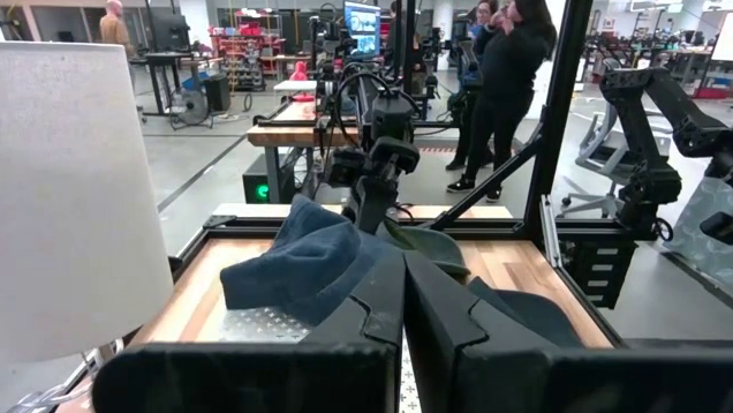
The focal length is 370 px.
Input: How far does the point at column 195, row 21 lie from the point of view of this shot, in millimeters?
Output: Roughly 5192 mm from the viewpoint.
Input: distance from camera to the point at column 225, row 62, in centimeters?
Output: 542.5 cm from the camera.
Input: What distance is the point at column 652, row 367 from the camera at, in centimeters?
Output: The point at column 652, row 367 sits about 3.4 cm away.
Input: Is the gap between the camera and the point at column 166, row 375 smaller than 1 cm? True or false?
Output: False.
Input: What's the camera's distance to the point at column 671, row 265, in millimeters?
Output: 2405 mm or so.
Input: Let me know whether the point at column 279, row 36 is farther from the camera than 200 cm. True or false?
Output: True.
